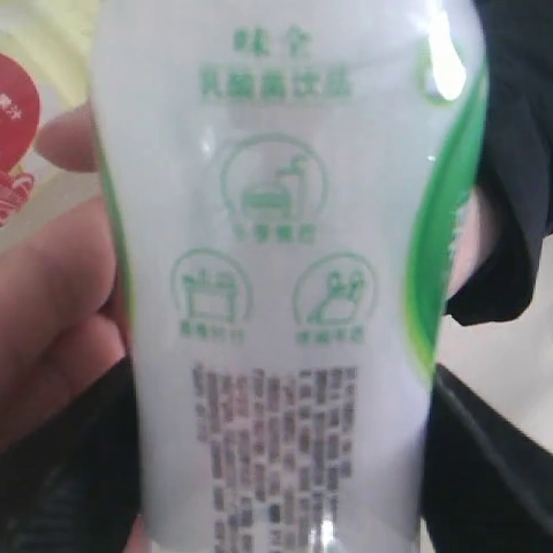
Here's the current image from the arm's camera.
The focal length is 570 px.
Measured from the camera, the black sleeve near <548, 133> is 0.223 m away.
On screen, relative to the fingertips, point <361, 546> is lower.
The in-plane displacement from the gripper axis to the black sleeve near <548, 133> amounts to 0.103 m to the right and 0.037 m up.
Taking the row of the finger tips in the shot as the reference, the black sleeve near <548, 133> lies above it.
